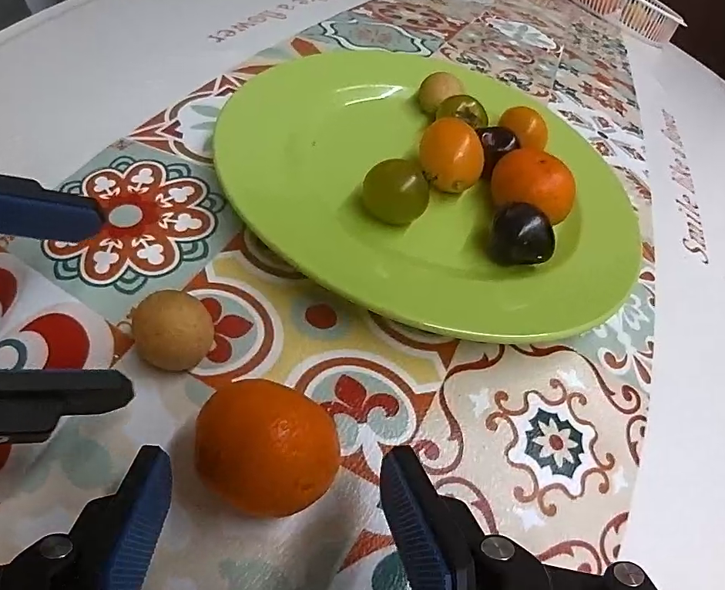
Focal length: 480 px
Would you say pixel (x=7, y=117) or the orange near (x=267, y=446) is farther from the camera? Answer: Pixel (x=7, y=117).
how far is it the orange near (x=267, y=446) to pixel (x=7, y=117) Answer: Approx. 285mm.
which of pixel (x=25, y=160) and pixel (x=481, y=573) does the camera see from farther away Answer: Pixel (x=25, y=160).
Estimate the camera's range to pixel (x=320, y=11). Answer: Approx. 382mm.
